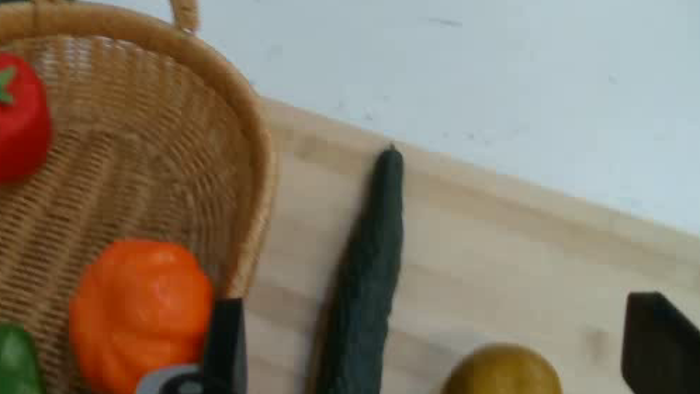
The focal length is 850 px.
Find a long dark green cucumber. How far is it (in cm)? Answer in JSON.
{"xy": [350, 367], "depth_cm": 43.9}
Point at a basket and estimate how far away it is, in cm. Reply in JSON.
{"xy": [163, 154], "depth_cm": 55.3}
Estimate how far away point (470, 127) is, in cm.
59.5
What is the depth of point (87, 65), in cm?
56.1
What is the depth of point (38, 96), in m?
0.506
